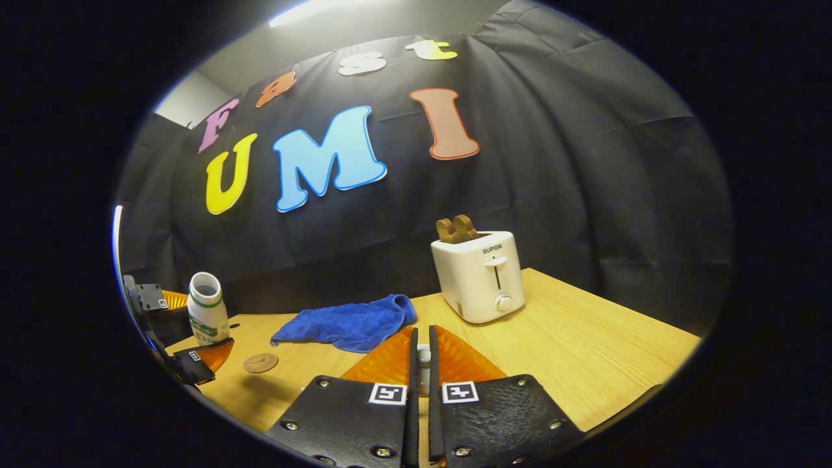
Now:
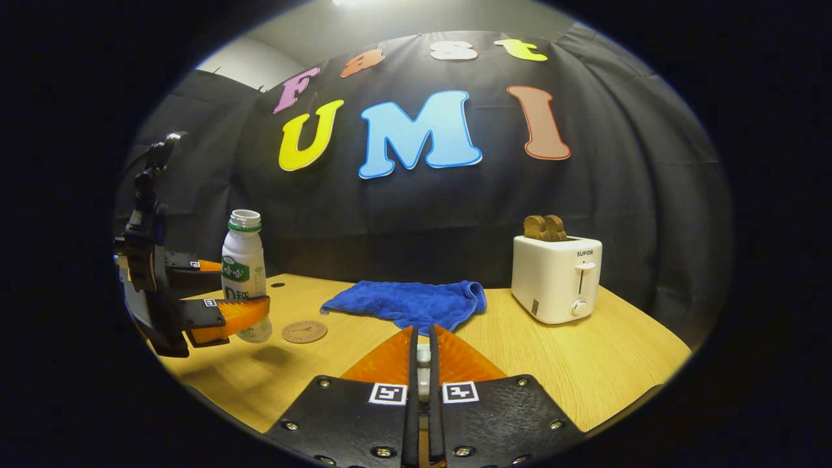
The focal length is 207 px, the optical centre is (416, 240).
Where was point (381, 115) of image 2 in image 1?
[290, 144]
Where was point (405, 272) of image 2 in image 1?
[339, 294]
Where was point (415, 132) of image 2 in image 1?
[322, 157]
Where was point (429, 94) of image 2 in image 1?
[335, 114]
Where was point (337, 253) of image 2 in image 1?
[275, 287]
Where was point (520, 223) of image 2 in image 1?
[435, 228]
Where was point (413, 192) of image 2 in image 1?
[328, 217]
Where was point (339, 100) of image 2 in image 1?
[253, 133]
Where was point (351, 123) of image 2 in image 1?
[265, 156]
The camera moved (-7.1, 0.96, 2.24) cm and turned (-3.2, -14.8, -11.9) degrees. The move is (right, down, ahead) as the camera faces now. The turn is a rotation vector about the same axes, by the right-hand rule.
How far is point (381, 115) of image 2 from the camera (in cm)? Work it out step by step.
In image 1: (290, 144)
Lens distortion: too large to triangulate
Estimated depth ~ 53.7 cm
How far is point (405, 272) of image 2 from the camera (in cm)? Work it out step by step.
In image 1: (339, 294)
Lens distortion: too large to triangulate
Estimated depth ~ 58.0 cm
